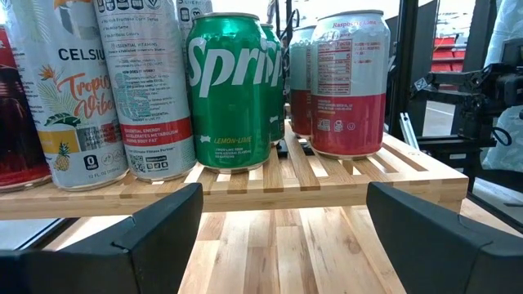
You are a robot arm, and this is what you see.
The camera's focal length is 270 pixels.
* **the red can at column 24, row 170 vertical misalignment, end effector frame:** 31 millimetres down
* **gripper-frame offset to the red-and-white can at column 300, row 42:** 29 millimetres to the right / 67 millimetres up / 212 millimetres forward
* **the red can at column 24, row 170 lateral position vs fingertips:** 199 millimetres to the left
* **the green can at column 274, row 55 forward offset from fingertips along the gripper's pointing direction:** 180 millimetres
